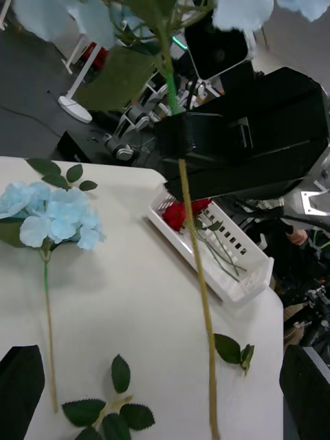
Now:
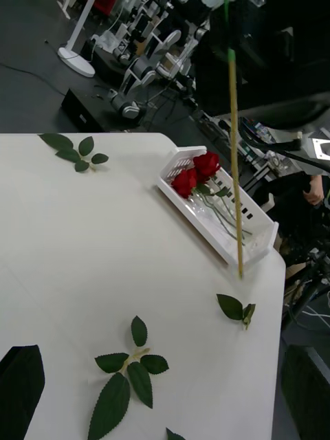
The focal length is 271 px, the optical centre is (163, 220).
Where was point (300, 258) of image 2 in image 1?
[297, 298]
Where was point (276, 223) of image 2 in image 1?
[271, 259]
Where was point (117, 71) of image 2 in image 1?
[113, 117]
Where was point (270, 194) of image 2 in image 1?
[261, 234]
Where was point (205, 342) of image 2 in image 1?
[199, 389]
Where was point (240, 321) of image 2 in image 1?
[239, 365]
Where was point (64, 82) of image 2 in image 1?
[61, 126]
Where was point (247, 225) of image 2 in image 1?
[241, 261]
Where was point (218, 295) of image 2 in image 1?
[213, 335]
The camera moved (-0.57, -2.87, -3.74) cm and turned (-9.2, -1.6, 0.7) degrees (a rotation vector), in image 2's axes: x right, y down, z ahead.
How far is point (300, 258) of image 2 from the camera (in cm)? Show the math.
In image 1: (297, 298)
Lens distortion: small
With the camera's turn undone = (297, 298) rotated by (9.2, 1.6, -0.7) degrees = (303, 252)
Parallax in y = 252 - 258 = -6 px, too small to triangulate
Depth ≈ 112.5 cm
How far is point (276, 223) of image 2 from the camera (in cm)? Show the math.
In image 1: (271, 259)
Lens distortion: small
With the camera's turn undone = (271, 259) rotated by (9.2, 1.6, -0.7) degrees = (279, 214)
Parallax in y = 214 - 223 = -9 px, too small to triangulate
Depth ≈ 87.6 cm
